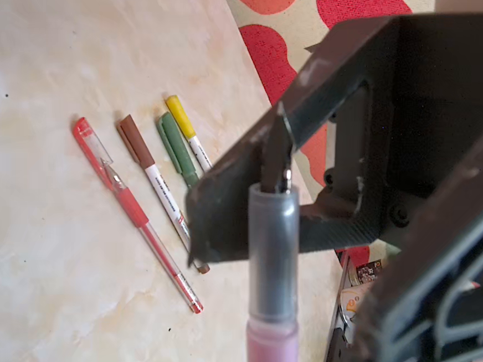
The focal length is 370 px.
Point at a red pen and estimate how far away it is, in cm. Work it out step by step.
Location: (86, 138)
Endpoints: (76, 122), (195, 313)
Size in pixels = √((195 − 76)² + (313 − 122)²) = 225 px
Real size ≈ 16.6 cm
Depth = focal length × real size / size in pixels = 370 × 16.6 / 225 = 27.3 cm
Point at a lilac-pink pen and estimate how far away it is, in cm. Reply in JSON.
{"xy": [274, 207], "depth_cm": 7.3}
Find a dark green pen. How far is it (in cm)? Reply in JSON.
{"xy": [174, 144], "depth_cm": 35.0}
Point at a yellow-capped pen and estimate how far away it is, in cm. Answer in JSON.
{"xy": [174, 105], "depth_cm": 36.7}
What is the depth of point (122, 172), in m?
0.293
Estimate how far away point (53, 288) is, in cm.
21.9
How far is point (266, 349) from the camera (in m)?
0.079
